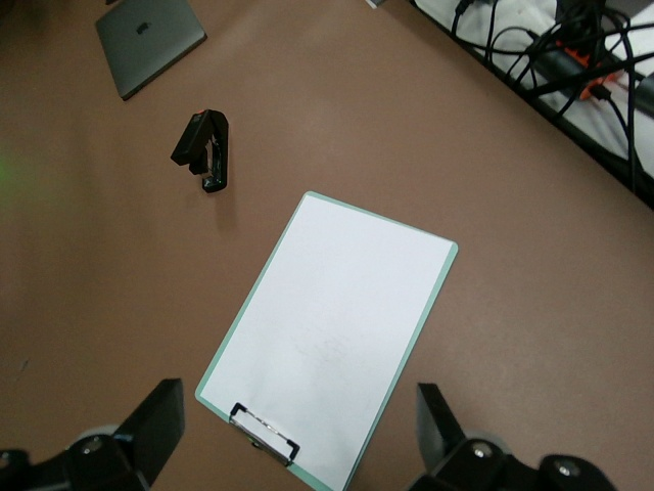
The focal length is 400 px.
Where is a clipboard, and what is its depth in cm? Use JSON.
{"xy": [327, 332], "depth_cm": 47.0}
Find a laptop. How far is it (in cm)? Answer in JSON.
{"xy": [150, 41], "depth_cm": 81.1}
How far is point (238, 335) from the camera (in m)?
0.510
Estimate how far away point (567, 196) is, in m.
0.435
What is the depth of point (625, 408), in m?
0.353
